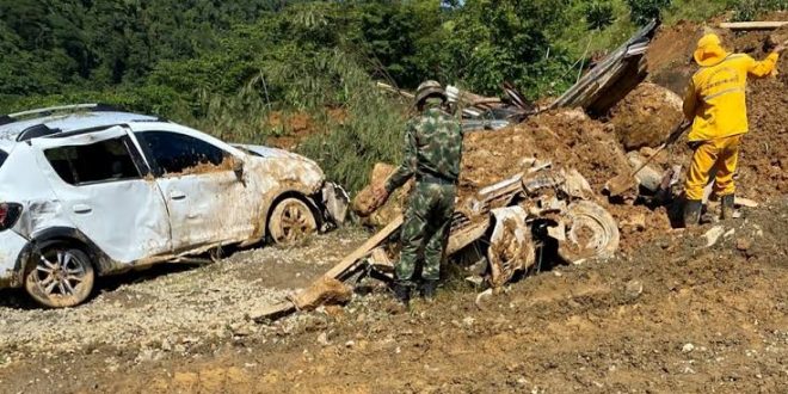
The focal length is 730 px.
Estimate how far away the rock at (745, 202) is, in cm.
722.3
